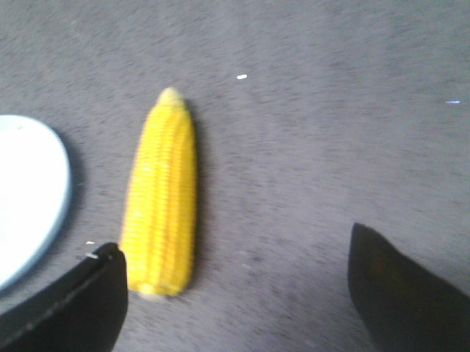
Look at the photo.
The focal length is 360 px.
1. What translation vector, in meters, points from the camera to the corn? Axes: x right, y down, z forward.
(-0.051, 0.049, 0.247)
